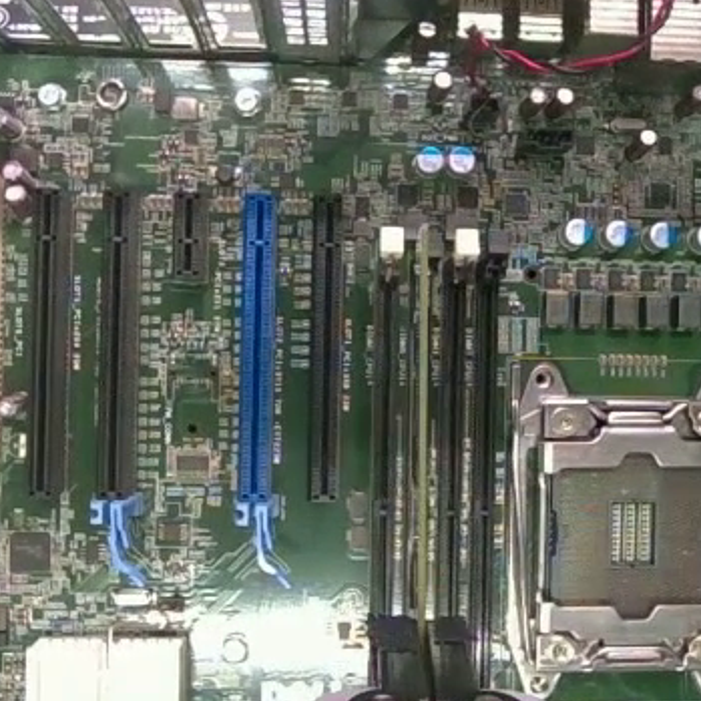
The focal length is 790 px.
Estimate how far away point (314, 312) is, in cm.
23.9
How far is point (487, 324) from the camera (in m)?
0.243
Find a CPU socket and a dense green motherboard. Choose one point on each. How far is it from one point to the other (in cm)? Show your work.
CPU socket: pixel (631, 545), depth ≈ 24.6 cm
Dense green motherboard: pixel (631, 320), depth ≈ 24.4 cm
Offset across the image ≈ 7.0 cm
Depth offset = 24.6 - 24.4 = 0.2 cm
Total distance = sqrt(offset across the image^2 + depth offset^2) = sqrt(7.0^2 + 0.2^2) = 7.0 cm
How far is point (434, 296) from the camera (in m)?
0.244
